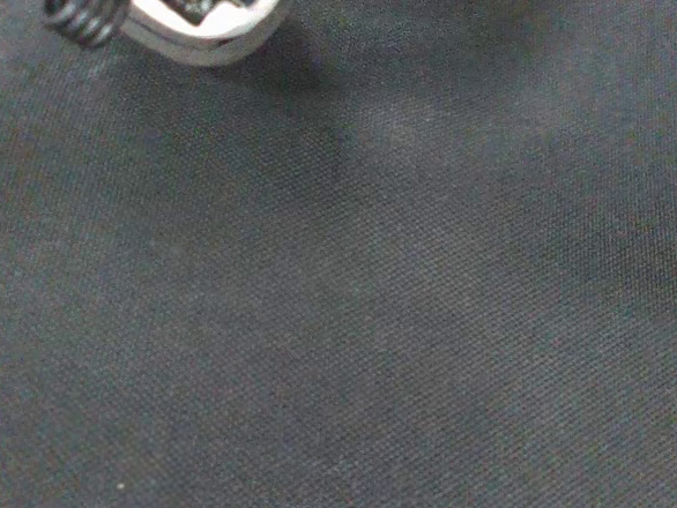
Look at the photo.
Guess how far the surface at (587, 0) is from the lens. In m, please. Around 0.140 metres.
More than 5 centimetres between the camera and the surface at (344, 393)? Yes.
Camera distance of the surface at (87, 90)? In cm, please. Around 11.7 centimetres.
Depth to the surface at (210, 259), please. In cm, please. Around 10.9 centimetres.
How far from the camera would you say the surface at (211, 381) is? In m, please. Around 0.101 metres.
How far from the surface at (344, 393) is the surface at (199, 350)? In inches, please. Around 0.9 inches.
